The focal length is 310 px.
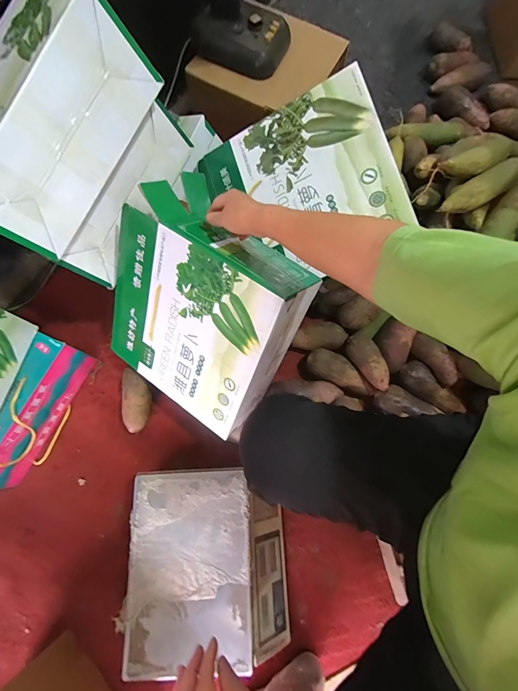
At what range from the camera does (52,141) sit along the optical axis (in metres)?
0.455

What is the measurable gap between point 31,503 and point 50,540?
0.094 m

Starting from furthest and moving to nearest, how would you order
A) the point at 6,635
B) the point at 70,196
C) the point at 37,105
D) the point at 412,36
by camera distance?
the point at 412,36, the point at 6,635, the point at 70,196, the point at 37,105

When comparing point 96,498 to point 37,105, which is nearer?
point 37,105

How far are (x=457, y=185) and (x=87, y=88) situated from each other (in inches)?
28.62

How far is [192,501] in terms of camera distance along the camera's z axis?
0.622 meters

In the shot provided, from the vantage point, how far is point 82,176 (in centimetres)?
49.6

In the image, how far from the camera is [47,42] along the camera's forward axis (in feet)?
1.348

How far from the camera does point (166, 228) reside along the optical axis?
0.517 meters

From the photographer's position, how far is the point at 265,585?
62.7cm

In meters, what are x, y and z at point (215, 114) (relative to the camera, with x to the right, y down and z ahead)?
(-0.126, -0.677, 0.907)

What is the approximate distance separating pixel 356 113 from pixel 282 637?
1020mm

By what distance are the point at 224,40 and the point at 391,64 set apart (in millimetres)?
708

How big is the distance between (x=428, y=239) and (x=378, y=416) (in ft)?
0.763

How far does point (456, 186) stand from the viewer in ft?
2.245

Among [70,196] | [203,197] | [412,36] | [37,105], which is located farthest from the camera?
[412,36]

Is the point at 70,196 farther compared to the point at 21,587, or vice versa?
the point at 21,587

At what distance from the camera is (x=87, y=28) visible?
0.422 metres

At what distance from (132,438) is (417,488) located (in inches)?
24.47

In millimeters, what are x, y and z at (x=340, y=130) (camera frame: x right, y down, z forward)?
(153, -405, 581)

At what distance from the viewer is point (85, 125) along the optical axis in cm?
47.5

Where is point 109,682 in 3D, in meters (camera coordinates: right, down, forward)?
(-0.300, 0.678, 0.622)

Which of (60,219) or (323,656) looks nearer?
(60,219)
